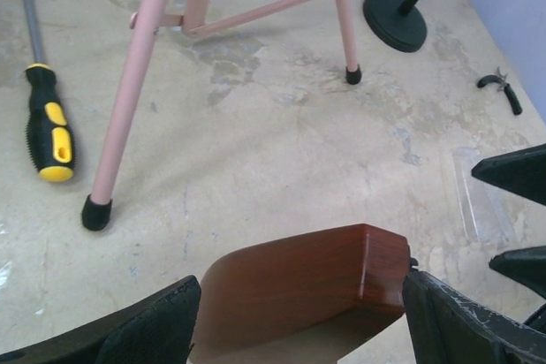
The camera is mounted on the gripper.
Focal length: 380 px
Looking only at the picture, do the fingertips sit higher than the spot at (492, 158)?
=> No.
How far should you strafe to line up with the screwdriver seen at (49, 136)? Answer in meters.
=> 0.199 m left, more or less.
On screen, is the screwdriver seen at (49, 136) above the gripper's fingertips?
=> Yes.
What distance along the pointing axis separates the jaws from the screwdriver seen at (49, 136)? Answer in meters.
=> The screwdriver seen at (49, 136): 0.151 m.
